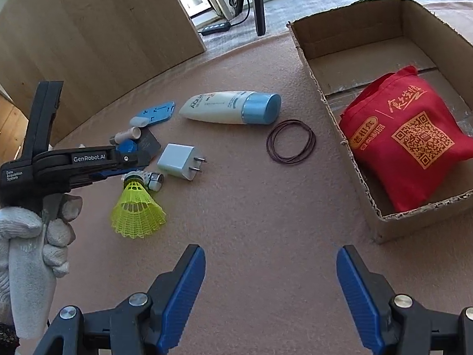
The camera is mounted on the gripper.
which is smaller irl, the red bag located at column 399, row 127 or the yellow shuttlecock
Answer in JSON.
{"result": "yellow shuttlecock"}
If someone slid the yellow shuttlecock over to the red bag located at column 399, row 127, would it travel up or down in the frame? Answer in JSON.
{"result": "up"}
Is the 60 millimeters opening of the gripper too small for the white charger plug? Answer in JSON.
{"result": false}
